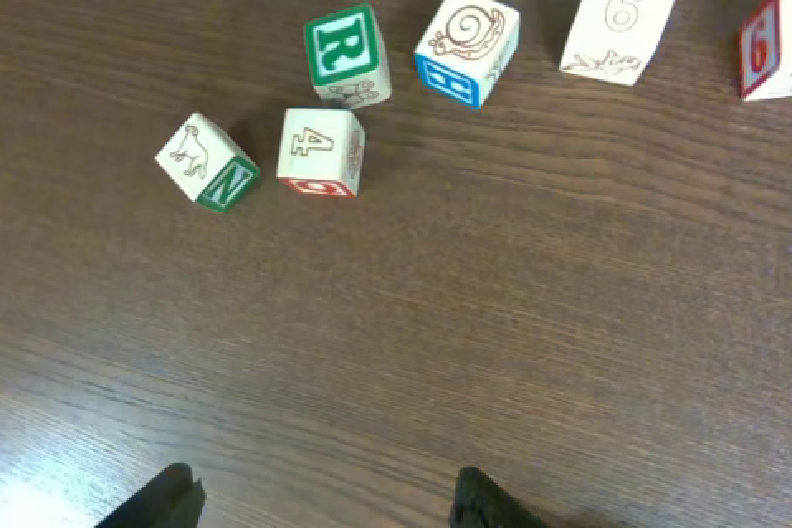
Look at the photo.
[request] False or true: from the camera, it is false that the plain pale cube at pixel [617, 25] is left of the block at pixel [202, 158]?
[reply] true
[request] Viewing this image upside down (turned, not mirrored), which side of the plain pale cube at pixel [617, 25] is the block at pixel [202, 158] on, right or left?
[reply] right
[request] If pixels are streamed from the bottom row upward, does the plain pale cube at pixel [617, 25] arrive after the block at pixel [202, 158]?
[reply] yes
